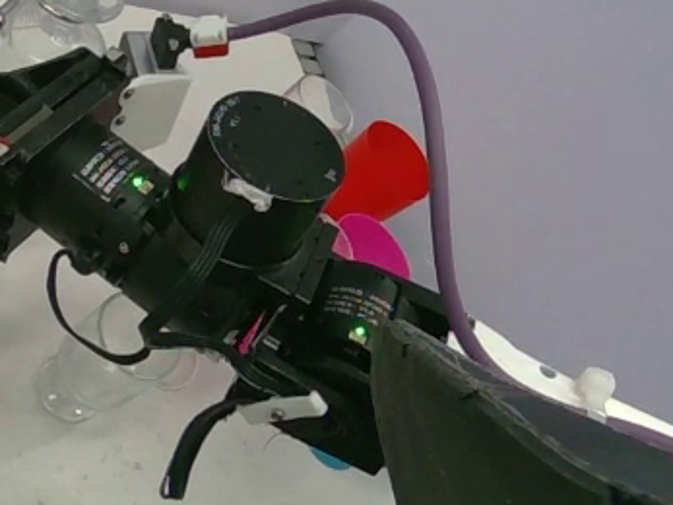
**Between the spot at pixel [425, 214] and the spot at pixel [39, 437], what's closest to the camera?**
The spot at pixel [39, 437]

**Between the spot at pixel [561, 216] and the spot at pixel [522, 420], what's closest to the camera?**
The spot at pixel [522, 420]

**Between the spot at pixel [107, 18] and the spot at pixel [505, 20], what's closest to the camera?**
The spot at pixel [107, 18]

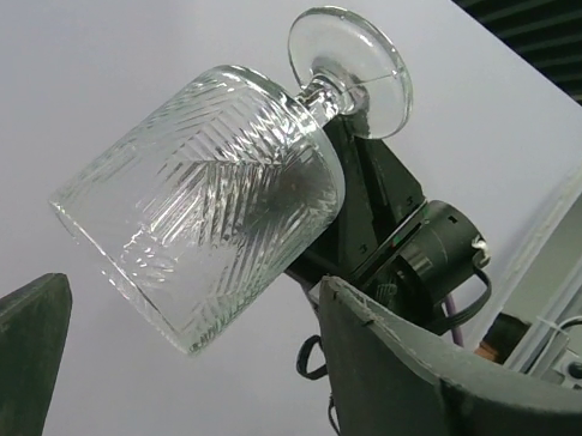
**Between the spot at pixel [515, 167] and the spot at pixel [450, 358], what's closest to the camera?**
The spot at pixel [450, 358]

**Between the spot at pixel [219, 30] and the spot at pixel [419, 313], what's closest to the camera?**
The spot at pixel [419, 313]

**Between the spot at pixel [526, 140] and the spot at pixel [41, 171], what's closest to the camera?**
The spot at pixel [41, 171]

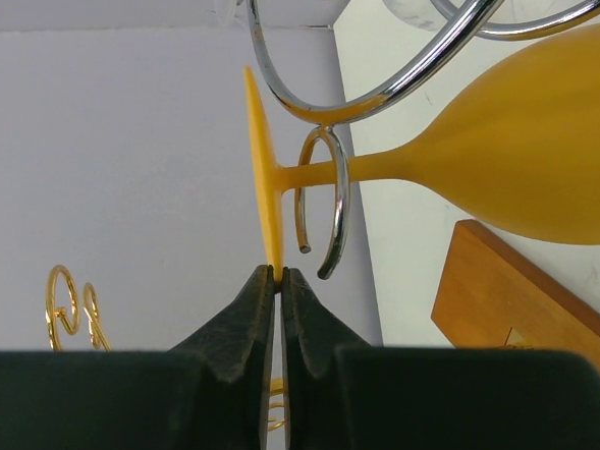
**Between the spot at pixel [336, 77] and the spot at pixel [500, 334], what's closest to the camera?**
The spot at pixel [500, 334]

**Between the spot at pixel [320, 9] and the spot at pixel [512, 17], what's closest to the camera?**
The spot at pixel [512, 17]

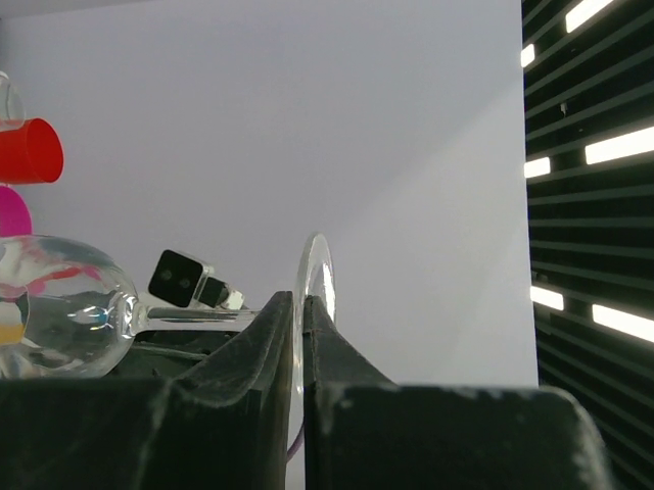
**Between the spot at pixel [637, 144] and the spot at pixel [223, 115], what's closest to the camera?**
The spot at pixel [223, 115]

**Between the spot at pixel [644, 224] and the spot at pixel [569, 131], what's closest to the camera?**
The spot at pixel [644, 224]

